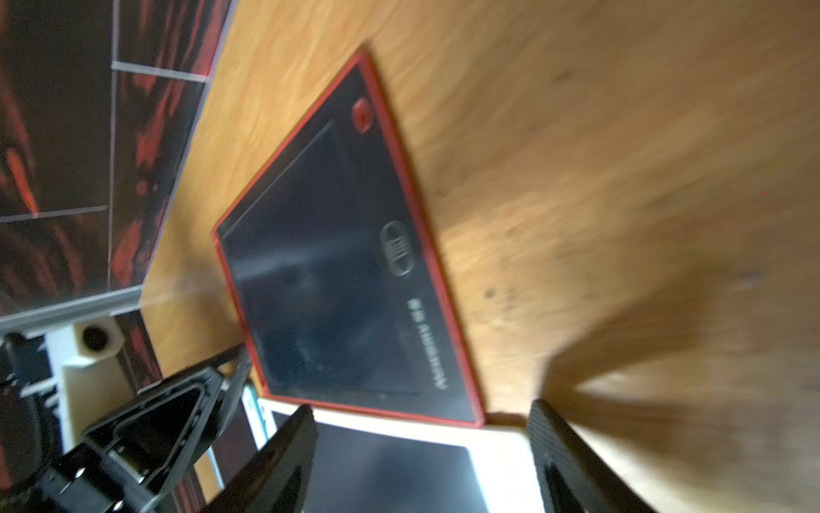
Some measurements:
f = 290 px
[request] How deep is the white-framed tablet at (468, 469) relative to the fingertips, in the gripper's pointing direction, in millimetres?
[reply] 8 mm
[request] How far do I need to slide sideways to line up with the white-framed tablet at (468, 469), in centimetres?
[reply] 2.4 cm right
